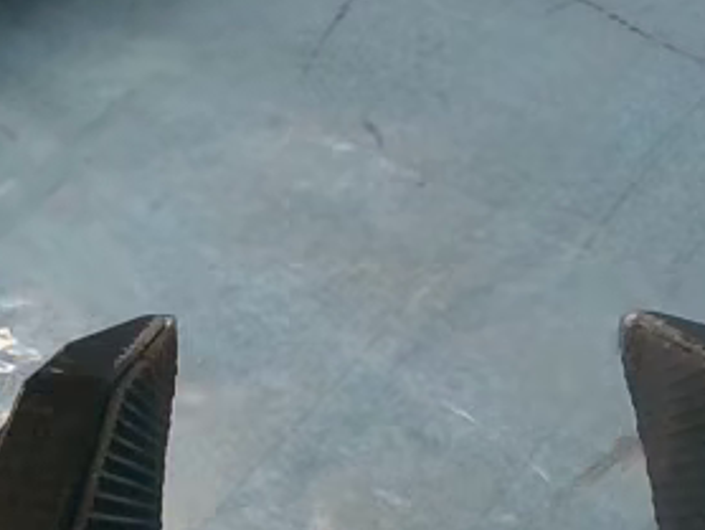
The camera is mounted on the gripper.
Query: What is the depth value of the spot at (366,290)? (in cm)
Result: 17.9
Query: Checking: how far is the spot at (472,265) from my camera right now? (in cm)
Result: 17.8
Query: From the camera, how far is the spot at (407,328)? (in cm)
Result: 17.2
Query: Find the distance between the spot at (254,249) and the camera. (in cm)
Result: 18.9
